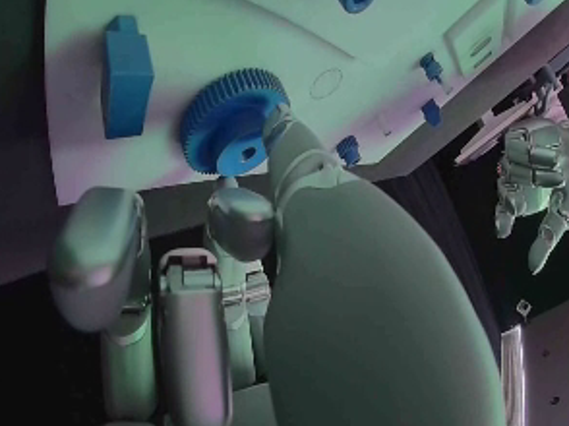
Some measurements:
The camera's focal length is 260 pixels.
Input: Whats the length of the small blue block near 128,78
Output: 0.031 meters
